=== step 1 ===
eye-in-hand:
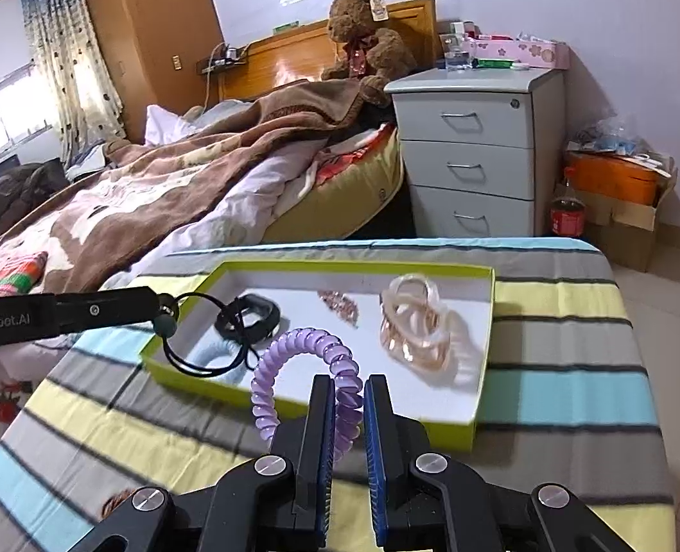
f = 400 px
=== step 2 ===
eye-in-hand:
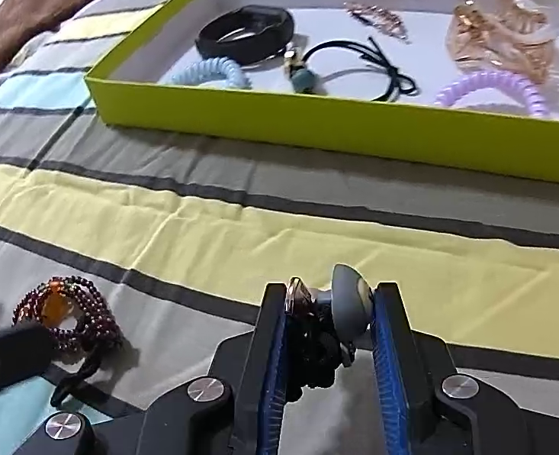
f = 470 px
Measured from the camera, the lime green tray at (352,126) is 7.6 in away.
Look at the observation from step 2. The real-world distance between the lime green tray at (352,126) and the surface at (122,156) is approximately 5.2 in.
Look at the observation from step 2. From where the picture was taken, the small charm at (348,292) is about 4.5 in away.
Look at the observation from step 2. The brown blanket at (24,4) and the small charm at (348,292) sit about 31.8 in from each other.
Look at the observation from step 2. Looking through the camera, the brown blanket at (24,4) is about 25.7 in away.
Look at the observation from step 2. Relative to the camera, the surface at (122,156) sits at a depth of 9.8 in.
